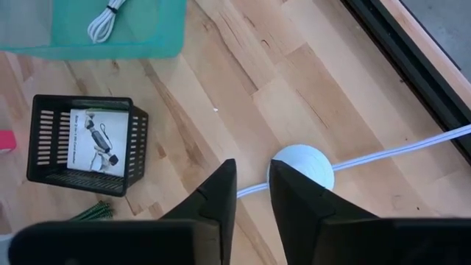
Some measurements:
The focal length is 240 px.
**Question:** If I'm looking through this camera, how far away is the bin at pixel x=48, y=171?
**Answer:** Roughly 31.9 cm.

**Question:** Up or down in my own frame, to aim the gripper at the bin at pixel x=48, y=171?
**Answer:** Go down.

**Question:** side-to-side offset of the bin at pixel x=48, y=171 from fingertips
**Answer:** Looks like 26.1 cm to the left.

